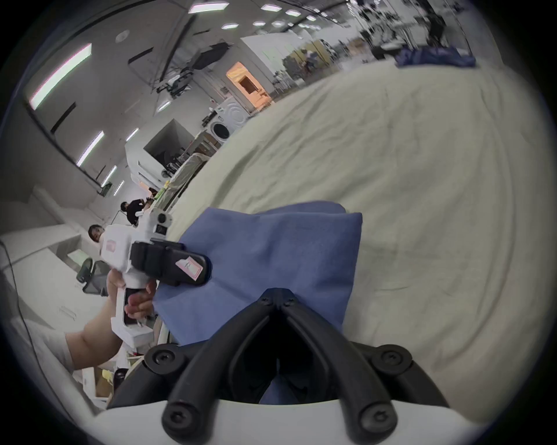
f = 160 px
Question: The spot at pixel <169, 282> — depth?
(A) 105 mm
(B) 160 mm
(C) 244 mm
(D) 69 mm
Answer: B

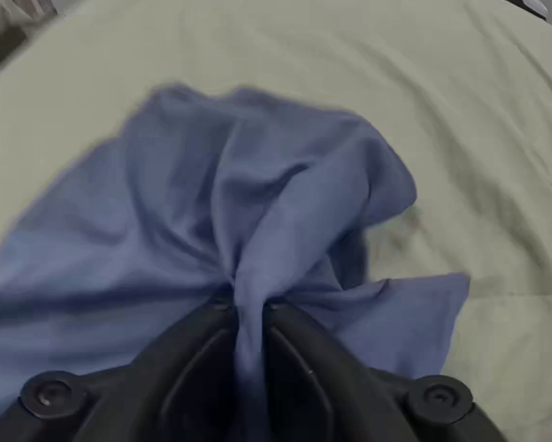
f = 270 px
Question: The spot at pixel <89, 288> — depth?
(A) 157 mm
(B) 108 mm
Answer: B

